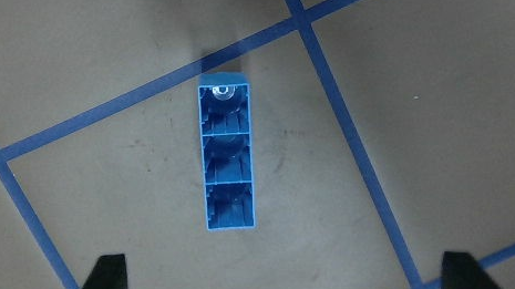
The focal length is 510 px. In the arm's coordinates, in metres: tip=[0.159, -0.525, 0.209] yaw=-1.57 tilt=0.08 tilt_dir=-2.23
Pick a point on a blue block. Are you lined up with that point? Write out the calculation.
Blue block: pixel (225, 93)
Spot straight below the gripper: (251, 123)
Gap right in the picture ≈ -0.017 m
Gap up in the picture ≈ 0.017 m
Picture right, in the arm's axes = (cos(yaw), sin(yaw)) = (cos(-1.57), sin(-1.57)) = (0.001, -1.000)
Picture up, in the arm's axes = (-sin(yaw), cos(yaw)) = (1.000, 0.001)
Move = gap right × picture right + gap up × picture up = -0.017 × (0.001, -1.000) + 0.017 × (1.000, 0.001) = (0.017, 0.017) m
New position = tip + move = (0.159, -0.525) + (0.017, 0.017) = (0.176, -0.508) m
Distance to move = √(0.017² + 0.017²) = 0.024 m
Lined up (within 0.02 m)? 0.024 ≥ 0.02, so no
